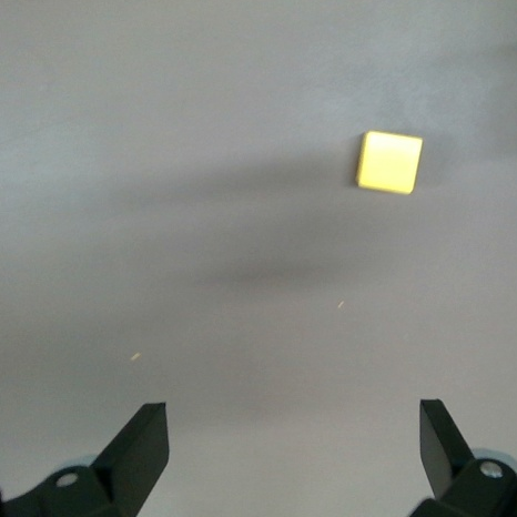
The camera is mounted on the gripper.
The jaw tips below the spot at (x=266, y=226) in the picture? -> Yes
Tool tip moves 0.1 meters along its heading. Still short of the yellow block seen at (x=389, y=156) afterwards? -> Yes
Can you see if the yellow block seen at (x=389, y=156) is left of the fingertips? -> No
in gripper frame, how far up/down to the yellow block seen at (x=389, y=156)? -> 0.118 meters up
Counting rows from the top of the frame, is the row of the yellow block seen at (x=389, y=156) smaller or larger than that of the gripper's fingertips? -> Smaller
